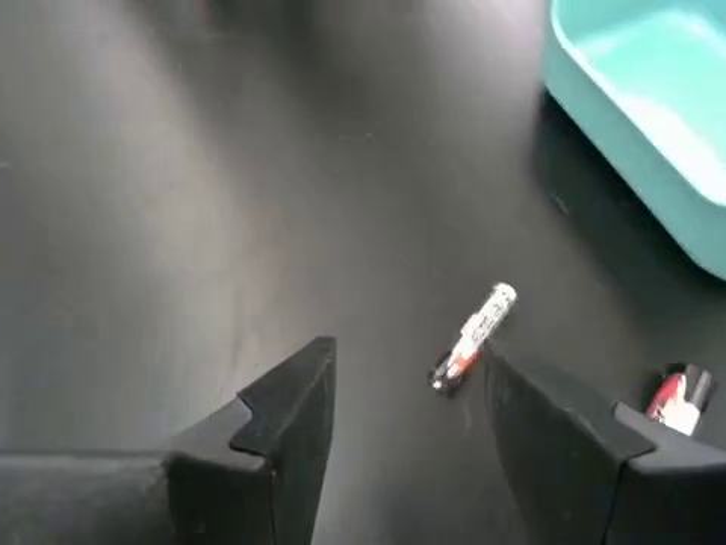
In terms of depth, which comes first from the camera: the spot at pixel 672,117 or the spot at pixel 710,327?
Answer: spot at pixel 710,327
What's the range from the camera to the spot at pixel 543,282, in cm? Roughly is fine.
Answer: 19
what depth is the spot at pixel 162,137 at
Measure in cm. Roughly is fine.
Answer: 25
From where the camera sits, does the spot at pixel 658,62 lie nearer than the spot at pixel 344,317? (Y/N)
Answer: N.
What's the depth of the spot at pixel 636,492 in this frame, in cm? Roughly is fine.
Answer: 5
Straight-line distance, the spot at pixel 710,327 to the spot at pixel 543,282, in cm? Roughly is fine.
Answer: 6
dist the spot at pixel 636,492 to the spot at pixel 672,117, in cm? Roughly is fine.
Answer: 22
